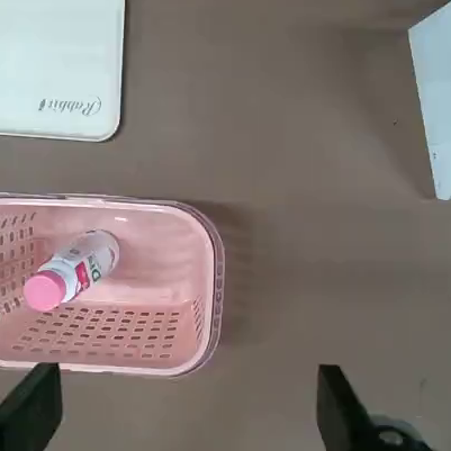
### What forward advance puts the fingertips level with the pink cap?
I'd say 274 millimeters.

### Determine whether the bottle is within 300 millimeters of the end-effector fingertips. True or false?
False.

### Measure the sideways offset of the pink cap from the jaws.
167 millimeters to the left, approximately.

